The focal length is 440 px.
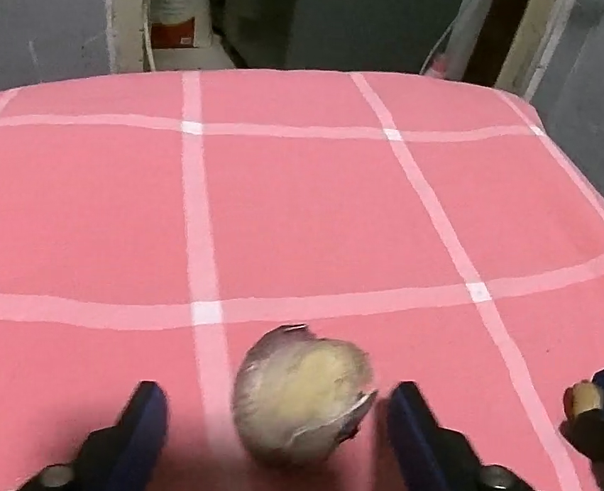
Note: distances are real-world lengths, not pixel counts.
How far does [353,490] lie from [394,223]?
0.366ft

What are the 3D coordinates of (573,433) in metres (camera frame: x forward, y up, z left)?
(0.120, -0.063, -0.096)

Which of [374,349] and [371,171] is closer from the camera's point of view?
[374,349]

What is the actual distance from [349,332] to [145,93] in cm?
16.3

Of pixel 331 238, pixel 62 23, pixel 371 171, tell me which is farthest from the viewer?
pixel 62 23

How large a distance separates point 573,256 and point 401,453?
14.3 centimetres

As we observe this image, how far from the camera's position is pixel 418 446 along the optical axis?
3.56 inches

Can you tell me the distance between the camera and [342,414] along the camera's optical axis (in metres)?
0.10

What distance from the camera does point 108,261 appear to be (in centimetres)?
13.9

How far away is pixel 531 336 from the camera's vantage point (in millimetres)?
152

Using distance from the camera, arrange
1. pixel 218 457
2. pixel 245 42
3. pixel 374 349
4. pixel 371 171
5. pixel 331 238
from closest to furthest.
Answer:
pixel 218 457, pixel 374 349, pixel 331 238, pixel 371 171, pixel 245 42

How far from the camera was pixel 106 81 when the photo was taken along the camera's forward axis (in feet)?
0.70

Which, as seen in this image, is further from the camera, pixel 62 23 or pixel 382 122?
pixel 62 23

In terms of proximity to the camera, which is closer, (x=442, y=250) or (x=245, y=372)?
(x=245, y=372)

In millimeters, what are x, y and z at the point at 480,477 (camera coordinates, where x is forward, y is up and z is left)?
(76, -47, -38)

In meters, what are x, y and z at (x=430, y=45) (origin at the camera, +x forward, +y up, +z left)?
(1.060, 0.547, -0.353)

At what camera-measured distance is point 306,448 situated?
0.326 feet

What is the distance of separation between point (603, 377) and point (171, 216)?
17.7 centimetres

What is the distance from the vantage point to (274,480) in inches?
4.08

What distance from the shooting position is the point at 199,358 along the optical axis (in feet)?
0.41

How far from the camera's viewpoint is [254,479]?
0.338 feet

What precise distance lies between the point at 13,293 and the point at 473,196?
20.2 centimetres

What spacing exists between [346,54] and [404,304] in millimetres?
992
